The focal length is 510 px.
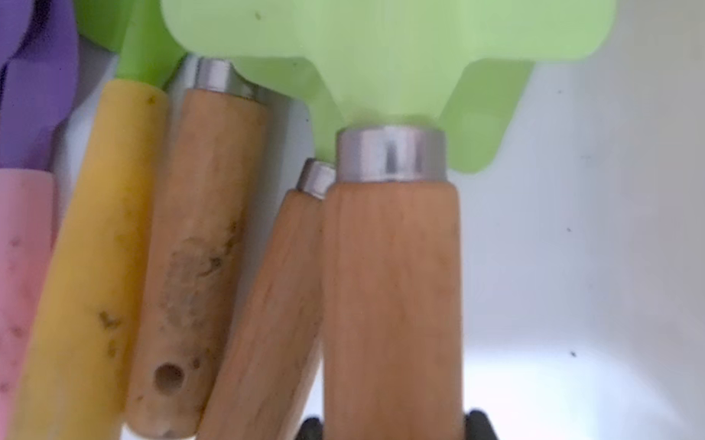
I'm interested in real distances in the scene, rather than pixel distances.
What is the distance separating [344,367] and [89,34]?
5.06 inches

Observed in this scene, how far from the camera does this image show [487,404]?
139 mm

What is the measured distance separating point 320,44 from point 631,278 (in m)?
0.096

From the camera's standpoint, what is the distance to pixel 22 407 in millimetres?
134

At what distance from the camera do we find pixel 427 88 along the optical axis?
7.7cm

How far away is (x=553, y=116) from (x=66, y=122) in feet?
0.464

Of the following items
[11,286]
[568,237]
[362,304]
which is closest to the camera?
[362,304]

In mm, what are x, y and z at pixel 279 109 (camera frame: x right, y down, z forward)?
(-20, -29, 142)

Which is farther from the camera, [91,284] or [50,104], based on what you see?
[50,104]

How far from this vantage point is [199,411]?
5.35 inches

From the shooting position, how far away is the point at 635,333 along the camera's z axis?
126mm

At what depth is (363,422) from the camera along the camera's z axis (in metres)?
0.075

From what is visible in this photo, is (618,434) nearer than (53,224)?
Yes

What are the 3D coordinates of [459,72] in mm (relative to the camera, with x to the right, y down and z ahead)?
(17, -22, 78)

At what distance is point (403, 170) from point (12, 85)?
138mm

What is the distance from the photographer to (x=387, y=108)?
0.248 ft

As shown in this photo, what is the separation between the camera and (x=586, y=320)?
12.9 cm

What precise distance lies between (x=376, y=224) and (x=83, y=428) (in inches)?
3.91

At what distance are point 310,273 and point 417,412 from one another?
5.3cm

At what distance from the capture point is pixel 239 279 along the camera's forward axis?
142 mm

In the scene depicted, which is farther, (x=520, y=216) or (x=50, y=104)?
(x=50, y=104)

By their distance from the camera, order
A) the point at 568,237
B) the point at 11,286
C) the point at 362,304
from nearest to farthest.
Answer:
1. the point at 362,304
2. the point at 568,237
3. the point at 11,286

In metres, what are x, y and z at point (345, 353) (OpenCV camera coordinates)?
(-0.001, 0.017, 0.076)
